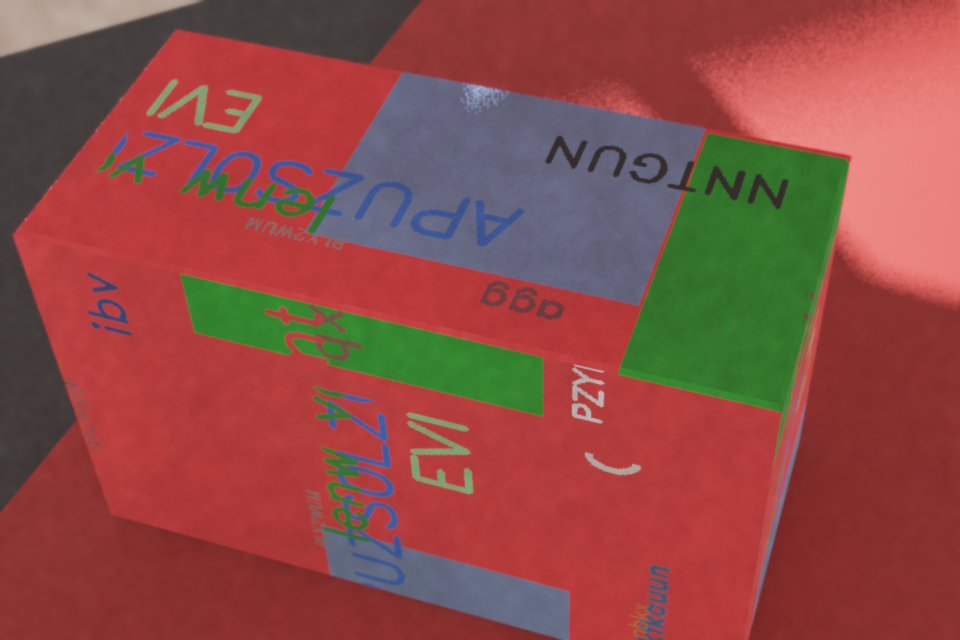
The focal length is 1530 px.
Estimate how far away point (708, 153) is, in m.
0.26
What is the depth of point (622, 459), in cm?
24.0
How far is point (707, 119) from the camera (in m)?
0.39
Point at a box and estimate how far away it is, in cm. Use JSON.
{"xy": [442, 334], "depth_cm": 23.3}
